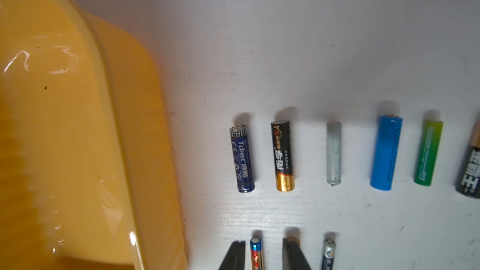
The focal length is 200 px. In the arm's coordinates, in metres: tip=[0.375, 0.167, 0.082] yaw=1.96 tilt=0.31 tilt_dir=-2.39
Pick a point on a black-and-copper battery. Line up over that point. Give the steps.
Black-and-copper battery: pixel (280, 127)
Going straight down, the gripper lands at: (271, 187)
Offset right in the image ≈ 0.006 m
Offset up in the image ≈ 0.047 m
Image right, in the arm's axes = (cos(yaw), sin(yaw)) = (cos(1.96), sin(1.96)) = (-0.379, 0.925)
Image up, in the arm's axes = (-sin(yaw), cos(yaw)) = (-0.925, -0.379)
Move = offset right × image right + offset up × image up = 0.006 × (-0.379, 0.925) + 0.047 × (-0.925, -0.379) = (-0.046, -0.012) m
Goal = tip + move = (0.375, 0.167) + (-0.046, -0.012) = (0.329, 0.155) m
Length of the move = √((-0.046)² + (-0.012)²) = 0.048 m
Already lined up (within 0.02 m)? 0.048 ≥ 0.02, so no
